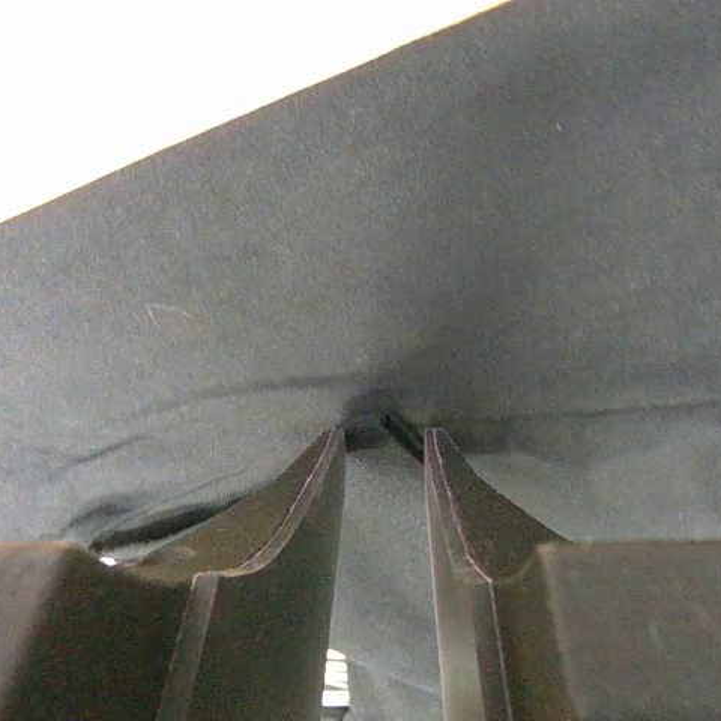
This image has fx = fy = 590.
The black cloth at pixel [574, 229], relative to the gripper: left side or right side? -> The black cloth at pixel [574, 229]? right.
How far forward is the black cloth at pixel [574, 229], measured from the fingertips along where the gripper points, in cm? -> The black cloth at pixel [574, 229] is 1.9 centimetres ahead.
